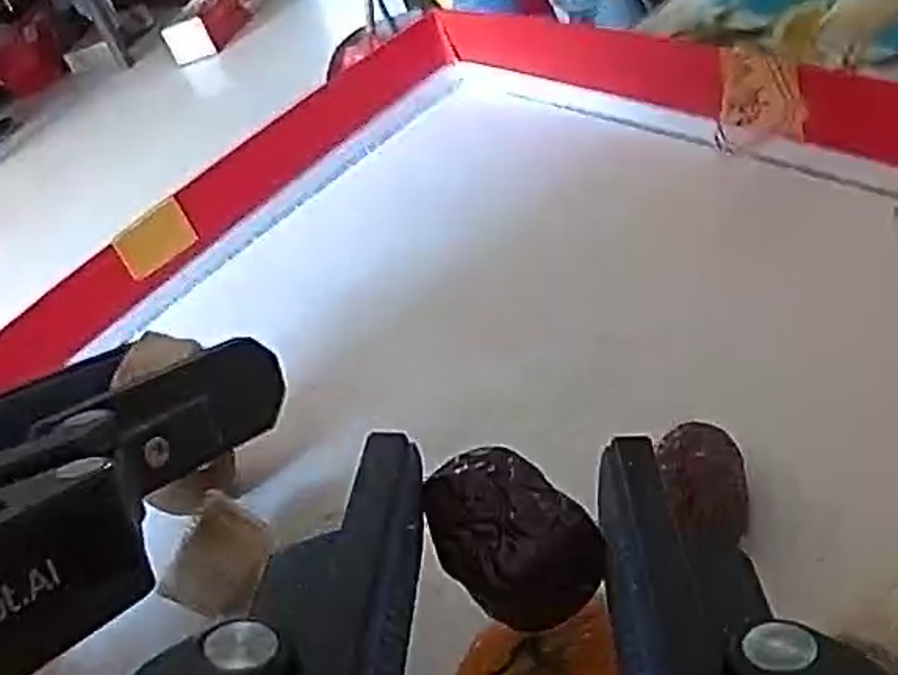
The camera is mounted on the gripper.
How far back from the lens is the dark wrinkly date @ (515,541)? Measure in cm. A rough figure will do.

11

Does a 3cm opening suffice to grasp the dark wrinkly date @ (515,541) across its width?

yes

